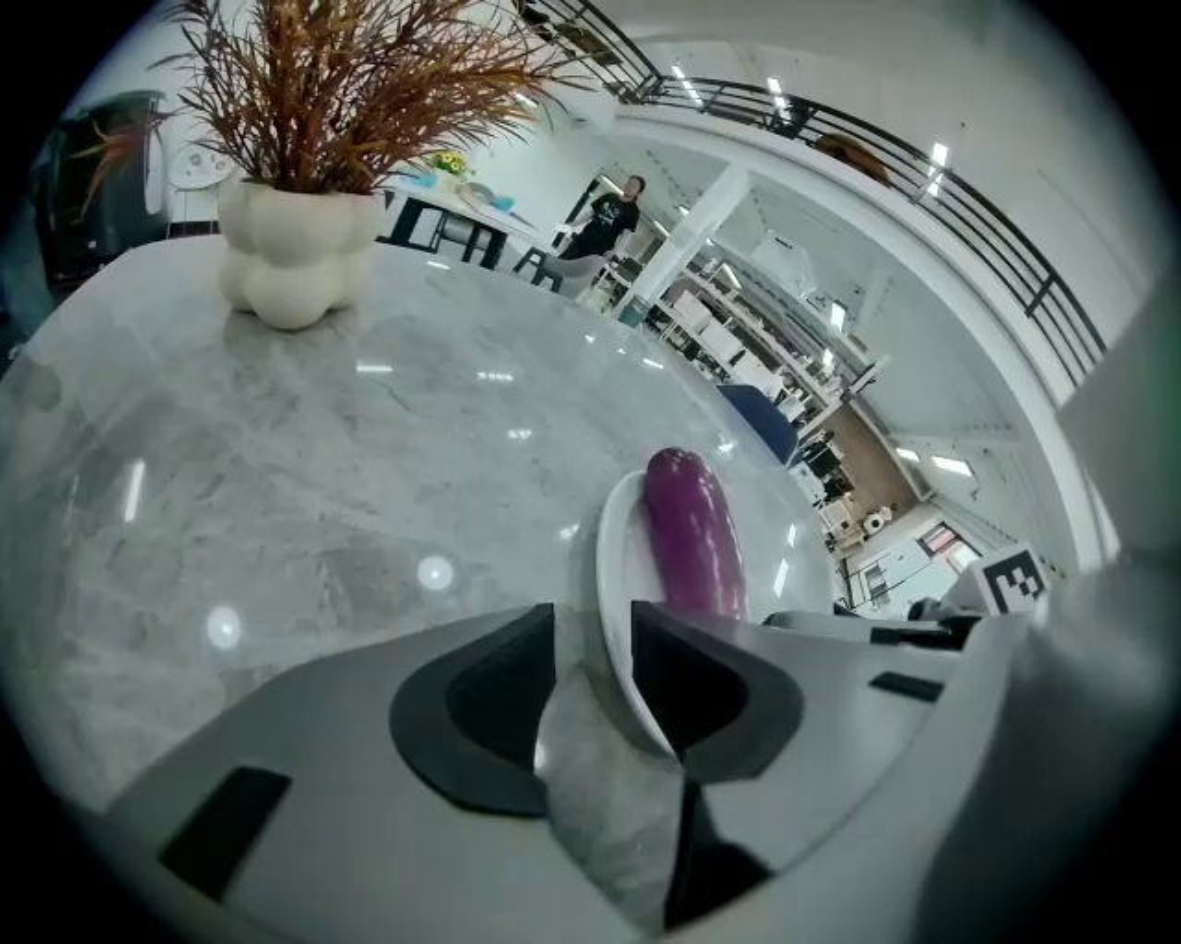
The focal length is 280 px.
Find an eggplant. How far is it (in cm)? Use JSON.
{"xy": [694, 537], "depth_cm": 15.8}
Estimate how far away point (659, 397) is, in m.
0.400
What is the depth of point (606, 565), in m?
0.138
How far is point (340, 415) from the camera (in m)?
0.111
